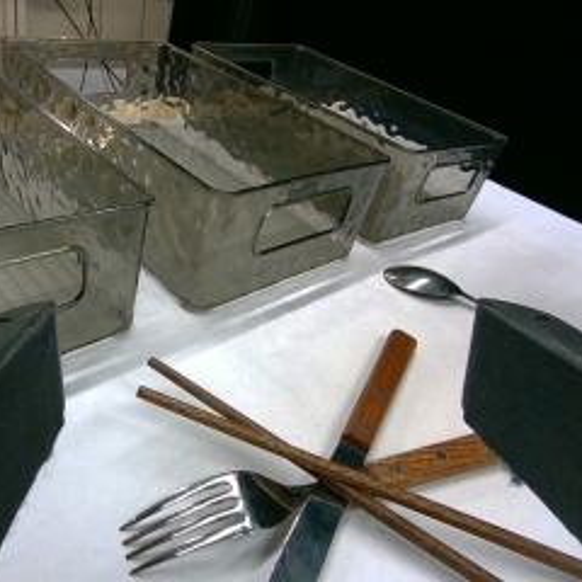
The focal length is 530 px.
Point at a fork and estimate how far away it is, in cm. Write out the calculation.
Location: (236, 503)
Opposite edges: (124, 541), (291, 485)
Span in the image = √((291 - 124)² + (541 - 485)²) = 176 px
True span ≈ 6.6 cm
Depth = focal length · true span / span in the image = 530 · 6.6 / 176 = 19.9 cm
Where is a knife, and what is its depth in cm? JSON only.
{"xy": [311, 537], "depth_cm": 19.3}
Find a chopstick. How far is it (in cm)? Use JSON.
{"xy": [236, 425], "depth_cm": 22.0}
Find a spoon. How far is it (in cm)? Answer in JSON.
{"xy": [420, 282], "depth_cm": 37.1}
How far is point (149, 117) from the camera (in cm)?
51.6
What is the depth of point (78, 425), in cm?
22.2
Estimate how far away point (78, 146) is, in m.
0.266
